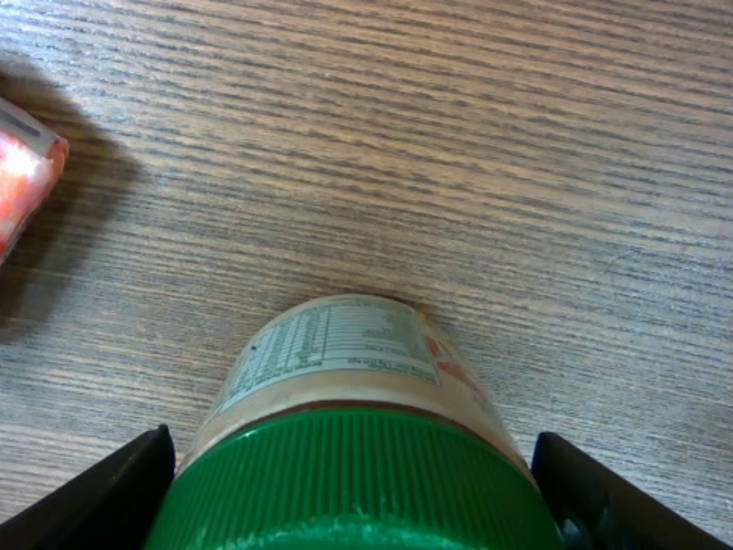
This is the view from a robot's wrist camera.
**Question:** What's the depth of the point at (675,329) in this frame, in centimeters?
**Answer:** It's 13.6 cm away.

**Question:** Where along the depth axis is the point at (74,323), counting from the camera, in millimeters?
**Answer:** The camera is 131 mm from the point at (74,323).

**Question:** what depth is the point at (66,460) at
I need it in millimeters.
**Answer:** 141 mm from the camera.

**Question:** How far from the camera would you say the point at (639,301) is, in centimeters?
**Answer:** Estimated at 13.4 cm.

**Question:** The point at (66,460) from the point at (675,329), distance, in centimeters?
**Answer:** It comes to 17.6 cm.

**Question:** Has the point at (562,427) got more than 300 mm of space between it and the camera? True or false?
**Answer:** false

